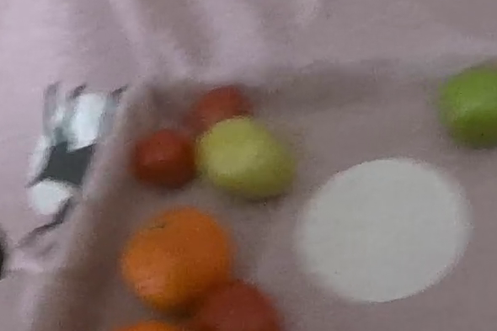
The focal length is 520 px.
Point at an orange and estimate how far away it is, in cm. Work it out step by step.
Location: (181, 255)
Edges: (131, 289), (223, 227)
Size in pixels = sqrt((223 - 131)**2 + (289 - 227)**2) = 111 px
Physical size ~ 4.1 cm
Distance = focal length * physical size / size in pixels = 520 * 4.1 / 111 = 19.2 cm
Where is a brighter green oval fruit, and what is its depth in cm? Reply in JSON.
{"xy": [489, 103], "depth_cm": 20.0}
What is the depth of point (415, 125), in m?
0.231
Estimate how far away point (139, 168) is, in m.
0.236
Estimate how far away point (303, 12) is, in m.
0.240
